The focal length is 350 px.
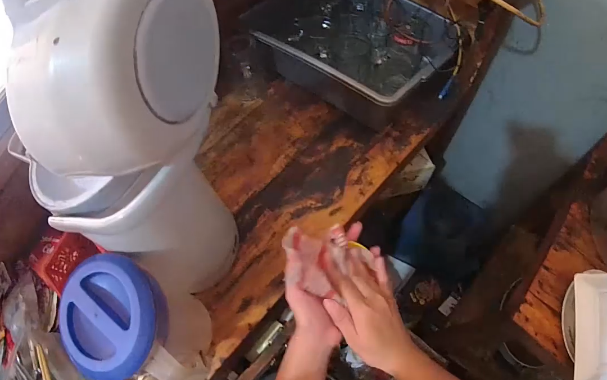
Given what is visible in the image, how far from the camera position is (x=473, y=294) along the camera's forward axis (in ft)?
3.098

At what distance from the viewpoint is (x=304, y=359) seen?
359mm

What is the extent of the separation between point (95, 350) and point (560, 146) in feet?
3.321

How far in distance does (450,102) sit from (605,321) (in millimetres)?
522

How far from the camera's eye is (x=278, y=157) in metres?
0.623

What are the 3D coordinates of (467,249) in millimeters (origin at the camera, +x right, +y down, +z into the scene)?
(603, 205, 1157)

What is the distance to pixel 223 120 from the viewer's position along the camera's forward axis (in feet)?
2.211

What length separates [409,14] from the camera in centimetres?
65.9

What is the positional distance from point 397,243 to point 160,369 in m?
1.232

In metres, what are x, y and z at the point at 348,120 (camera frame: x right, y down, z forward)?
(0.082, -0.134, 0.649)

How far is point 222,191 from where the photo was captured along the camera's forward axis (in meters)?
0.598

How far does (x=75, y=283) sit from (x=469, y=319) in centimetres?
96.7

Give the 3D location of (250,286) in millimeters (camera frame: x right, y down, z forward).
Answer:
(-85, 147, 522)

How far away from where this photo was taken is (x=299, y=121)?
0.660 metres

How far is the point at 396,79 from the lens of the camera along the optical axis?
0.637m

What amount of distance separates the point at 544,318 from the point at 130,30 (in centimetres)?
63.9

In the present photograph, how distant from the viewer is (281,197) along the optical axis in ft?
1.943
